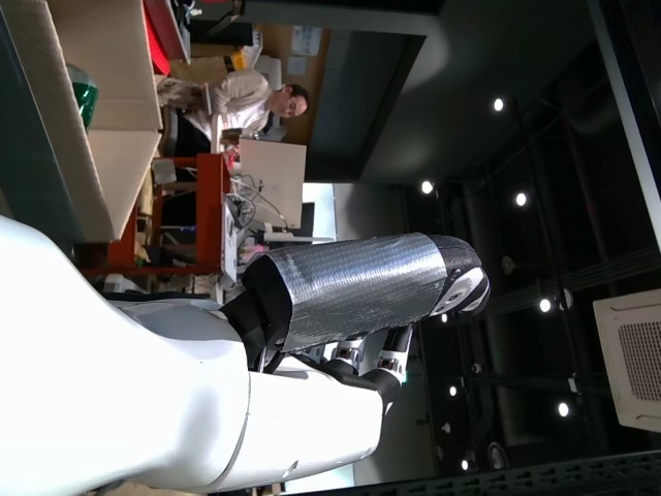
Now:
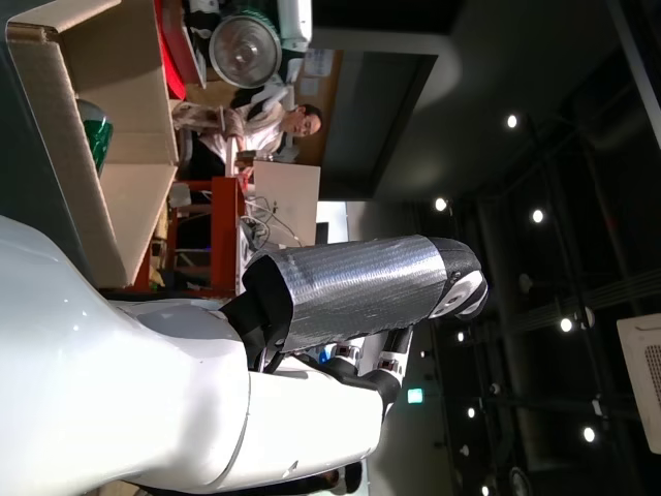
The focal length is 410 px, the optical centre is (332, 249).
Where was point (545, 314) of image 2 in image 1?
[526, 296]
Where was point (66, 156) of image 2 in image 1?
[55, 112]
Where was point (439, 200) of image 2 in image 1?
[425, 183]
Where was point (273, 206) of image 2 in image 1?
[258, 184]
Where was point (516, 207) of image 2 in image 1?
[501, 190]
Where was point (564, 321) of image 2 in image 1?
[543, 302]
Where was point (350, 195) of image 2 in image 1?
[337, 177]
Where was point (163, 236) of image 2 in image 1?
[148, 212]
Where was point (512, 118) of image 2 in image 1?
[499, 101]
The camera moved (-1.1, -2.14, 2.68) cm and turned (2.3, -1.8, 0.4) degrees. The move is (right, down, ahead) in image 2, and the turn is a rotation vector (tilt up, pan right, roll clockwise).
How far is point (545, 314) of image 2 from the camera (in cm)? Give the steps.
Same point in image 1: (526, 296)
Lens distortion: small
Corrected for the turn = (526, 296) rotated by (-2.3, 1.8, -0.4) degrees = (544, 312)
Disparity in y = 312 - 314 = -2 px, too small to triangulate
Depth ≈ 445.5 cm
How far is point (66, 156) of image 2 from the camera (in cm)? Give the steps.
Same point in image 1: (55, 112)
Lens distortion: small
Corrected for the turn = (55, 112) rotated by (-2.3, 1.8, -0.4) degrees = (76, 134)
Disparity in y = 134 - 156 = -22 px
Pixels from centre = 134 - 249 = -115 px
Depth = (focal length × move down - pixels from centre × move ahead) / disparity = (410 × (-2.14) - (-115) × 2.68) / (-22) = (-877.4 - (-308.2)) / (-22) = -569.2 / (-22) = 25.9 cm
